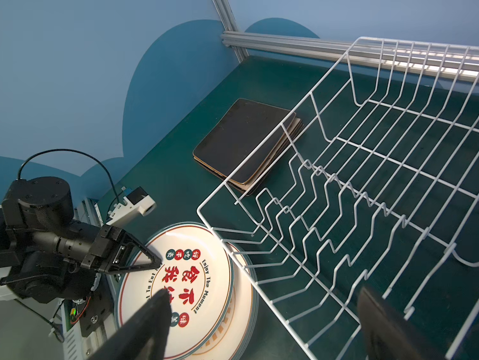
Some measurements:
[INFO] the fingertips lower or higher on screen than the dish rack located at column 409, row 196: lower
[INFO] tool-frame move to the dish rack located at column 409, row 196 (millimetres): right: 233, down: 83, forward: 228
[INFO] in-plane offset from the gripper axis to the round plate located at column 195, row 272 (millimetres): left: 115, down: 219
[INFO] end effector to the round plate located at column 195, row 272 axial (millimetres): 209
